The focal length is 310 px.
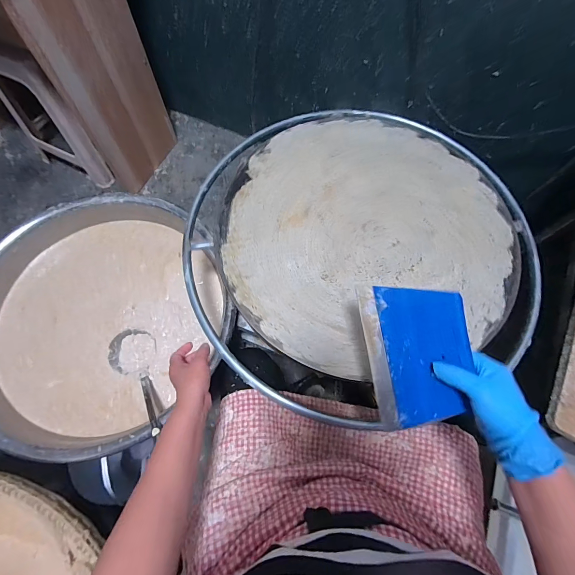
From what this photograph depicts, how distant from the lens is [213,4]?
980 mm

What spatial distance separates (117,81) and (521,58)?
1.15m

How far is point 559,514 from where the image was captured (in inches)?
12.22

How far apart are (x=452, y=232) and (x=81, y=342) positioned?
2.783 ft

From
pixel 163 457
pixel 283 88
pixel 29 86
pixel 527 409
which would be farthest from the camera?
pixel 283 88

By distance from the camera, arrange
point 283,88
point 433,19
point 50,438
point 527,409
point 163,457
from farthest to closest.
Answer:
point 283,88, point 433,19, point 50,438, point 163,457, point 527,409

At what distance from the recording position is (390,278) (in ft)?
1.88

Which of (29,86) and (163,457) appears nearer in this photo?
(163,457)

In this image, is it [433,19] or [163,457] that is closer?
[163,457]

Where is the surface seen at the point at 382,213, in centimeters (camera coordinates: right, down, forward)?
(19.0, -14.8, 62.7)

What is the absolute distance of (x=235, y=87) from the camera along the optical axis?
1.22m

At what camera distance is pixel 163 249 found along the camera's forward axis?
0.82 m

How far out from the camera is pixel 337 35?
926 mm

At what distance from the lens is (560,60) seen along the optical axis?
0.77 meters

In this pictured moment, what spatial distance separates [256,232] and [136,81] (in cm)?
87.7

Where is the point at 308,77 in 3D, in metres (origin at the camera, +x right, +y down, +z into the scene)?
(0.071, -0.724, 1.079)

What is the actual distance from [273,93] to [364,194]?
0.78m

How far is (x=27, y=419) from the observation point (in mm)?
663

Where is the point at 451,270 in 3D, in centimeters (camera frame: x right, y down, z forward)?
(30.3, -3.1, 58.0)

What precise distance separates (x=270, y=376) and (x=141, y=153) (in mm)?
1042

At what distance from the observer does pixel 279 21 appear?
37.67 inches

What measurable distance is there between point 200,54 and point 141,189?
54.8 centimetres

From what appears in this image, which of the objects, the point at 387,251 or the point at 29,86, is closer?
the point at 387,251
